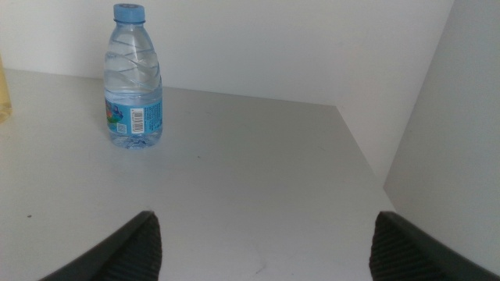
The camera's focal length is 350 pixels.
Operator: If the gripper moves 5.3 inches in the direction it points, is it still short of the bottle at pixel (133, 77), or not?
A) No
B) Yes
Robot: B
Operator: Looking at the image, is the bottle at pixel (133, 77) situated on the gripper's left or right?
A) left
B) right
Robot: A
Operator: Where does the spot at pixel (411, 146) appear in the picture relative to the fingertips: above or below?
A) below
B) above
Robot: B
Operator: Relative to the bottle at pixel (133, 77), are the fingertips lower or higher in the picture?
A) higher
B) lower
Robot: B
